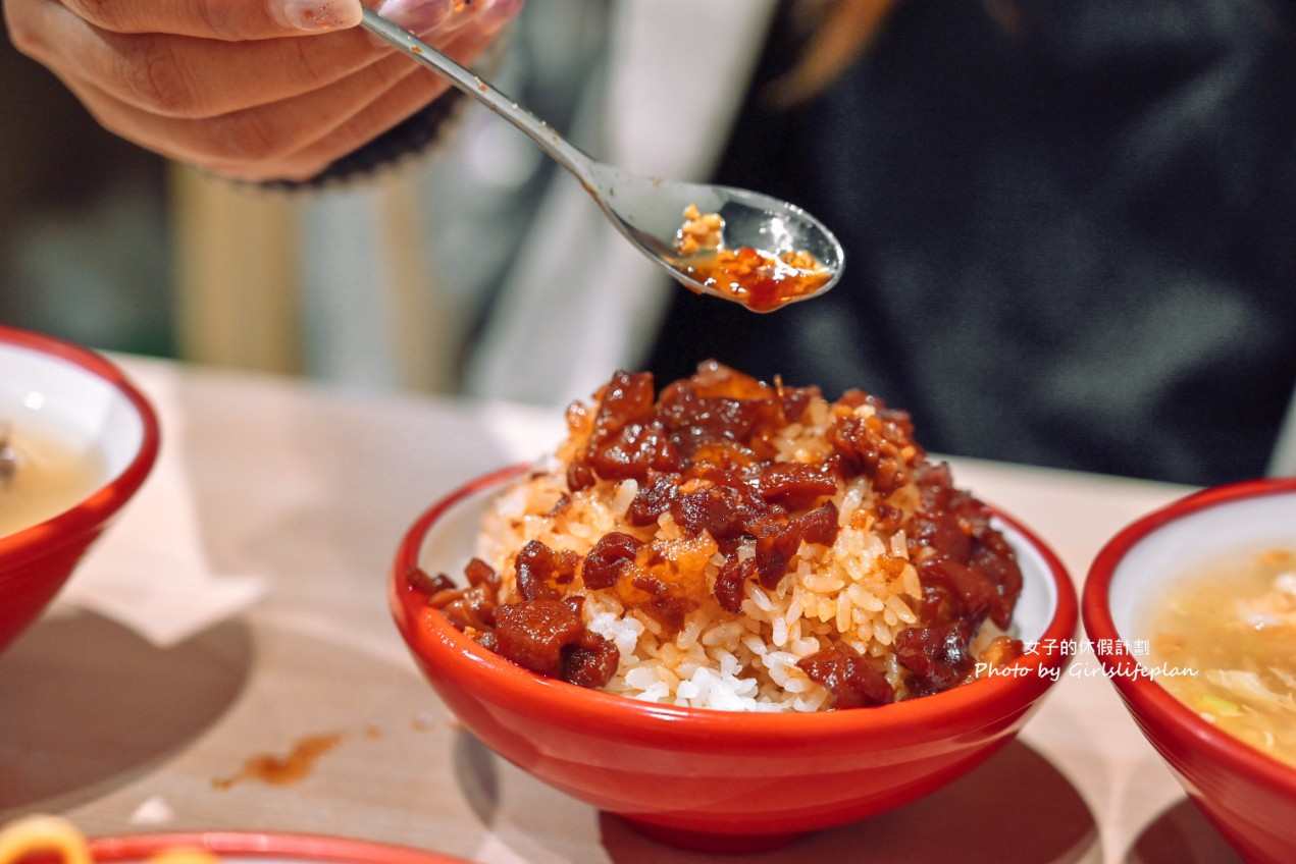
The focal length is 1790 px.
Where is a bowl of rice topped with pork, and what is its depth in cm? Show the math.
Position in the image: (732, 610)
Edges: (396, 590), (1070, 631)
Size in pixels = √((1070 - 396)² + (631 - 590)²) = 675 px
True size ≈ 12.1 cm
Distance = focal length · true size / size in pixels = 1790 · 12.1 / 675 = 32.1 cm
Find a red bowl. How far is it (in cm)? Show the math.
Position in the image: (721, 748)
Edges: (430, 681), (1005, 743)
Size in pixels = √((1005 - 430)² + (743 - 681)²) = 578 px
True size ≈ 10.0 cm
Distance = focal length · true size / size in pixels = 1790 · 10.0 / 578 = 31.0 cm
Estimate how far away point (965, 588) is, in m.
0.330
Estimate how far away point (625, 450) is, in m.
0.341
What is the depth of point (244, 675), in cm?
39.3
